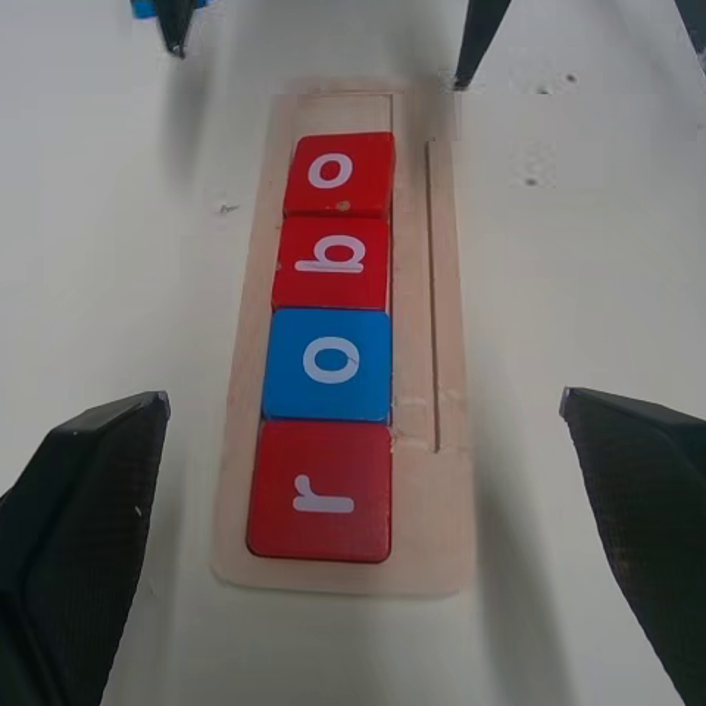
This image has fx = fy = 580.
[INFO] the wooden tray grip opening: 5.4 centimeters
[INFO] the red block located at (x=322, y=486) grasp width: 2.8 centimeters
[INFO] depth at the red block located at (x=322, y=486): 11.7 centimeters
